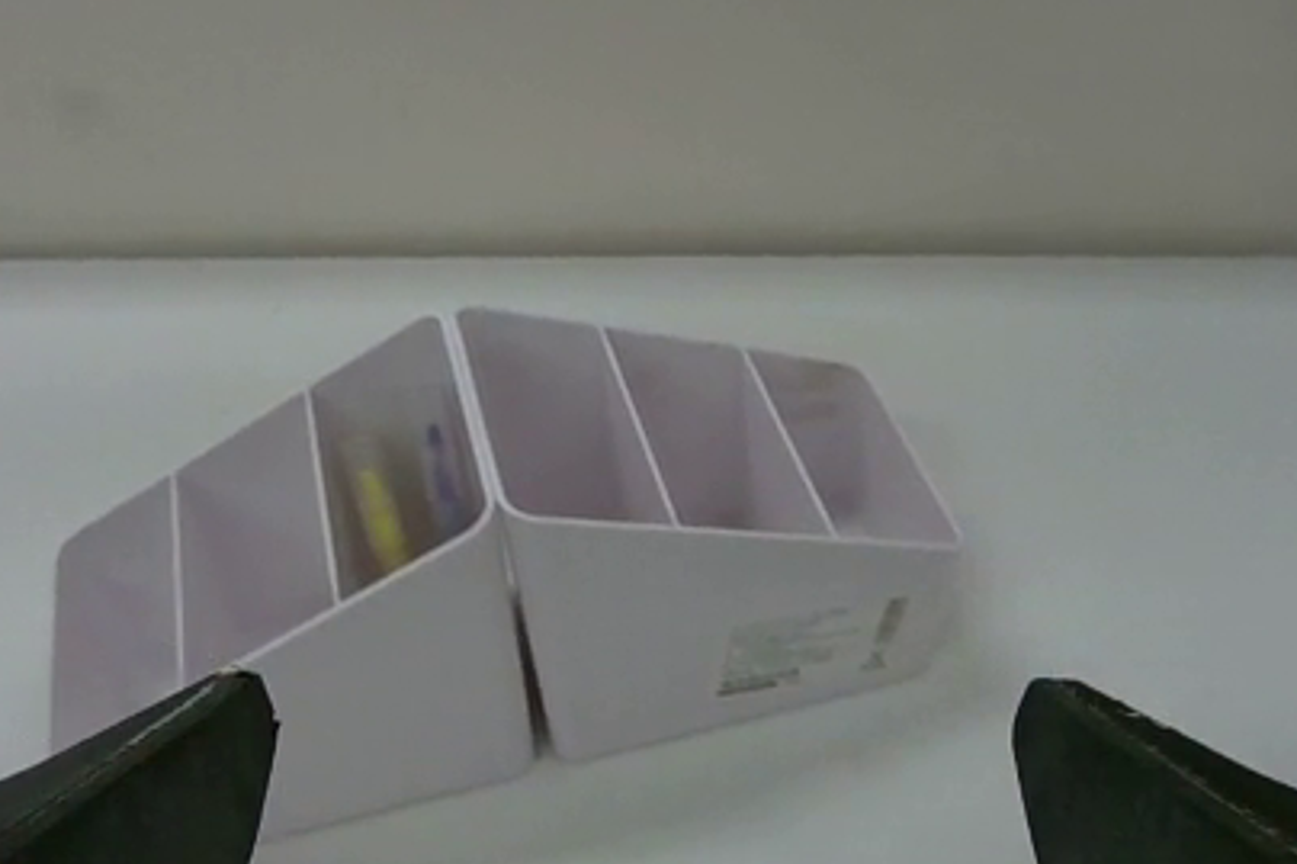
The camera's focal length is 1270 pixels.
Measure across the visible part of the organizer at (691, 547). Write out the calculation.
Real size ≈ 29.3 cm
Opposite edges: (56, 652), (903, 439)
Size in the image = sqrt((903 - 56)^2 + (652 - 439)^2) = 873 px
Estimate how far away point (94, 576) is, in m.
0.427
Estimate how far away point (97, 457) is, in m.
0.553
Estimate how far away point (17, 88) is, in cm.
57.7
